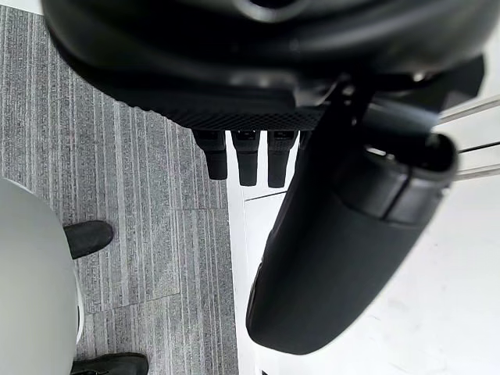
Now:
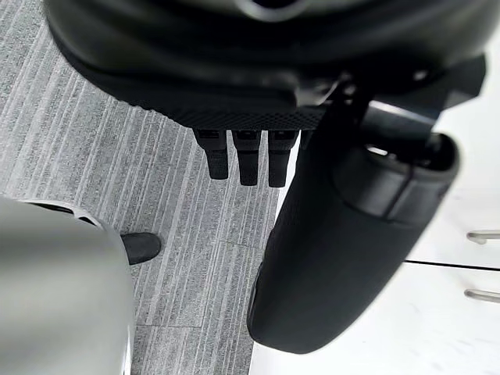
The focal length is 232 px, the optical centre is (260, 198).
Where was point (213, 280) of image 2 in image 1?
[180, 248]
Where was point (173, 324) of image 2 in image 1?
[151, 298]
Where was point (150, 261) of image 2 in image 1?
[106, 247]
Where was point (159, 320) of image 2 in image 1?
[136, 298]
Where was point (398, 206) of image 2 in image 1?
on the gripper
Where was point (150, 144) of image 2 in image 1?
[64, 124]
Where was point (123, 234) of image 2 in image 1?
[66, 226]
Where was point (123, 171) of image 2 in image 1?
[43, 160]
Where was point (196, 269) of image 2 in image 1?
[159, 242]
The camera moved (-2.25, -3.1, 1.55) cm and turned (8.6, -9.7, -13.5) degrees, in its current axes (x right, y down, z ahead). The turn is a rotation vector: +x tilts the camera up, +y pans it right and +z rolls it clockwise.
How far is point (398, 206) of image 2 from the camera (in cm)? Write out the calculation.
Match in image 1: it moves with the camera, so can't triangulate
Estimated depth ≈ 4.4 cm
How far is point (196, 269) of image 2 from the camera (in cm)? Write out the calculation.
Match in image 1: (159, 242)
Lens distortion: small
With the camera's turn undone = (159, 242) rotated by (-8.6, 9.7, 13.5) degrees = (189, 255)
Disparity in y = 255 - 269 = -14 px
Pixels from centre = 255 - 198 = 57 px
Depth = (focal length · move down - pixels from centre · move ahead) / disparity = (232 · (-3.1) - 57 · 1.55) / (-14) = (-719.2 - 88.35) / (-14) = -807.55 / (-14) = 57.7 cm
